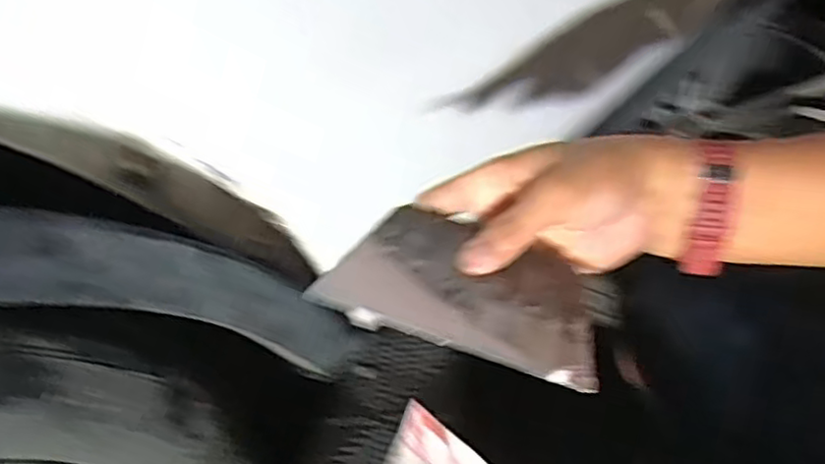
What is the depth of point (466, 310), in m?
0.36
